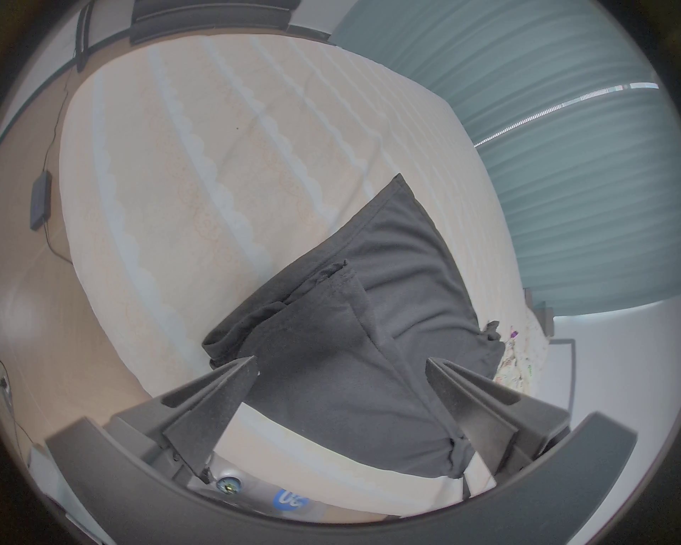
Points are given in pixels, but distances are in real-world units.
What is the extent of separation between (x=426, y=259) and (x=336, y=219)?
5.80 inches

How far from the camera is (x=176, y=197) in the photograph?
3.98 inches

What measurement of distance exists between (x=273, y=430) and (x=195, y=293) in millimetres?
122

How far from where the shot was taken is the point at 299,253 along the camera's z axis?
0.152 meters

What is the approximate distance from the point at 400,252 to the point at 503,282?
2.179ft

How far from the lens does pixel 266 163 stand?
0.144 metres

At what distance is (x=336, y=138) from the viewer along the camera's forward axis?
0.638ft

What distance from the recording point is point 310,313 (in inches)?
5.69

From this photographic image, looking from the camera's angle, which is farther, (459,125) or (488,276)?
(459,125)

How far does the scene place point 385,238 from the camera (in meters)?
0.207

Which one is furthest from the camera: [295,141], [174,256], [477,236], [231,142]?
[477,236]

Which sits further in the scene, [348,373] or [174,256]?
[348,373]

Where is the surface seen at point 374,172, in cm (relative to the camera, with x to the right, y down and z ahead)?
(4.6, -13.0, 22.1)

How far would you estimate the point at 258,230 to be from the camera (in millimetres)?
135

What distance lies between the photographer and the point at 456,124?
0.680 meters

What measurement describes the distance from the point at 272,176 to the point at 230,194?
4.1 cm

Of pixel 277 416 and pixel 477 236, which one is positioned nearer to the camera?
pixel 277 416

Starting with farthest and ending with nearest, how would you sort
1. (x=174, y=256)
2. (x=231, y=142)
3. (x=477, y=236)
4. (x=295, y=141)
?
(x=477, y=236)
(x=295, y=141)
(x=231, y=142)
(x=174, y=256)

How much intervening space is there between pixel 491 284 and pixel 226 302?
0.626 m

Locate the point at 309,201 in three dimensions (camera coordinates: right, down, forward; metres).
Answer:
(-0.027, -0.065, 0.164)

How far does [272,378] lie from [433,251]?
26.0 centimetres

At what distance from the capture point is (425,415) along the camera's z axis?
210mm

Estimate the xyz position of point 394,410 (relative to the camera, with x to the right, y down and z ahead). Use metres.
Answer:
(0.064, 0.158, 0.177)
